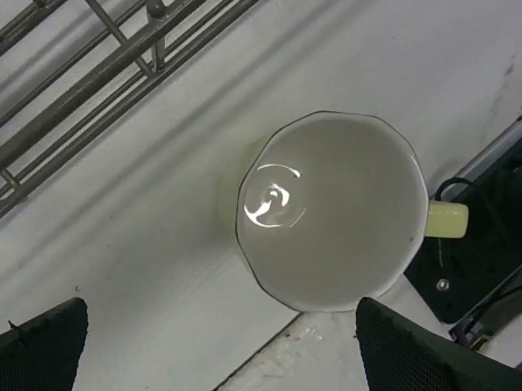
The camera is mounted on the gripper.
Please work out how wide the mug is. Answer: about 82 mm
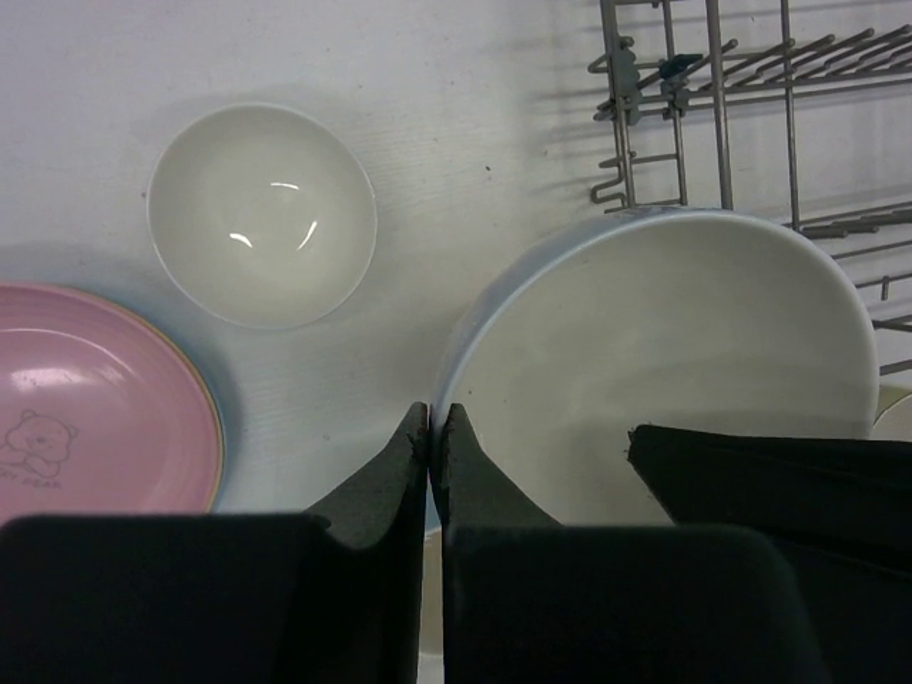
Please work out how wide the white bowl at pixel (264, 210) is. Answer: about 127 mm
